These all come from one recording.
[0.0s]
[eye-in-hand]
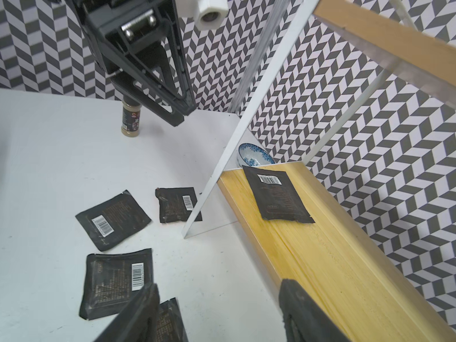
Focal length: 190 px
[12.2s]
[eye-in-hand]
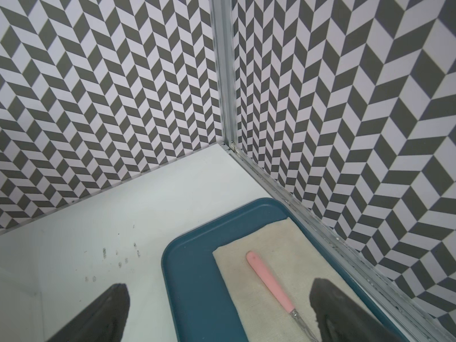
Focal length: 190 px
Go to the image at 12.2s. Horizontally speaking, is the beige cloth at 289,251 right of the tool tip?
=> Yes
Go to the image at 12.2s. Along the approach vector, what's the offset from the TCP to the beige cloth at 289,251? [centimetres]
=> 15.7 centimeters
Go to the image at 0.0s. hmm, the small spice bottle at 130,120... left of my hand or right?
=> Left
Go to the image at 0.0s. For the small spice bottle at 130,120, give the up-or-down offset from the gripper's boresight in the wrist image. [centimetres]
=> Up 0.2 centimeters
